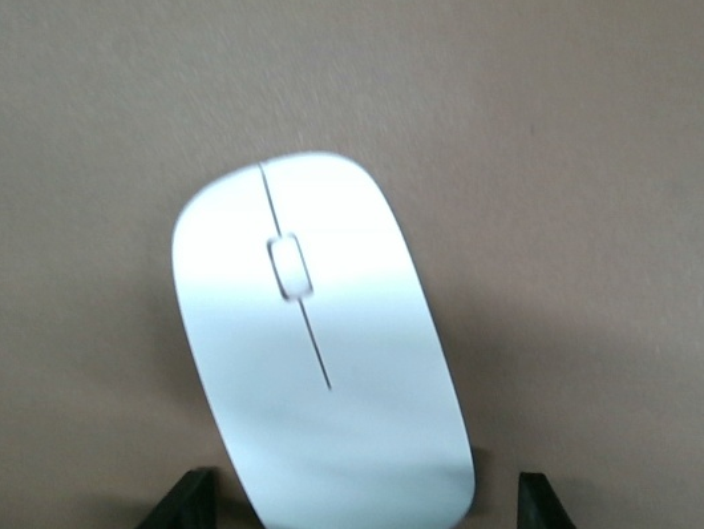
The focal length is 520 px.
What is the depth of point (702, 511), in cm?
16.7
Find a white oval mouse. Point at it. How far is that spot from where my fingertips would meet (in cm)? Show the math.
Where the fingertips would meet: pixel (367, 484), depth ≈ 16.4 cm
White oval mouse: pixel (320, 360), depth ≈ 13.8 cm
Forward = object depth − fingertip depth = 13.8 − 16.4 = -2.6 cm
Right of the fingertips ≈ -1.1 cm
Down from the fingertips ≈ -4.3 cm
Distance = √(forward² + right² + down²) = √((-2.6)² + (-1.1)² + (-4.3)²) = 5.1 cm
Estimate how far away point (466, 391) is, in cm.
15.3
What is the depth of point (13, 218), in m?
0.135
